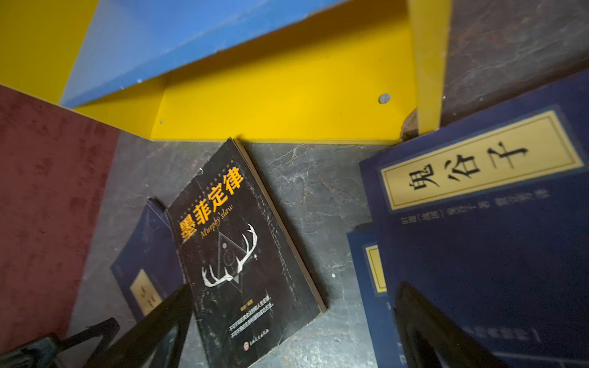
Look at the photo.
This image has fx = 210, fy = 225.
Question: closer to the fingers: the outermost navy book @ 387,346 or the black book @ 258,300
Answer: outermost navy book

